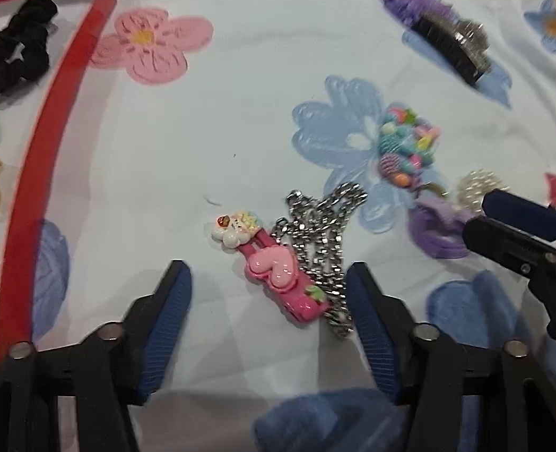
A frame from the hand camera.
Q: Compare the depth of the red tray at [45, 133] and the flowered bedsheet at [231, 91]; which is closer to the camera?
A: The red tray is closer.
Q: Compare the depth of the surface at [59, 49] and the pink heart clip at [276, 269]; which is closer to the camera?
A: The pink heart clip at [276, 269] is closer.
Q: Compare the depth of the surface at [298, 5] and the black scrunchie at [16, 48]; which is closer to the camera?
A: The black scrunchie at [16, 48] is closer.
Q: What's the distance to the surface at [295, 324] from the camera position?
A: It's roughly 13.9cm from the lens.
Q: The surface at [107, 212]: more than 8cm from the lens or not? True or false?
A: True
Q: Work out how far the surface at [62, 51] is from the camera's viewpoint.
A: Roughly 15.6cm from the viewpoint.
